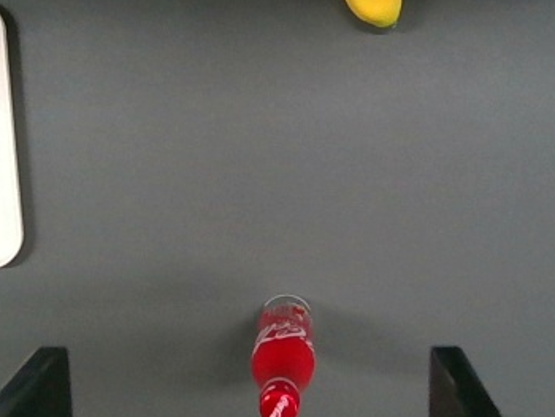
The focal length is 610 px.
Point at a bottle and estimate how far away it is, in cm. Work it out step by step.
Position in the image: (283, 362)
Edge pixels: (251, 361), (314, 361)
Apparent span = 314 - 251 = 63 px
Actual span ~ 5.1 cm
Distance from the camera = focal length * actual span / apparent span = 610 * 5.1 / 63 = 49.4 cm
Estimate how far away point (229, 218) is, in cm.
59.9
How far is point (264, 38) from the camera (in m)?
0.590
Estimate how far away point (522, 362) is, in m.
0.597
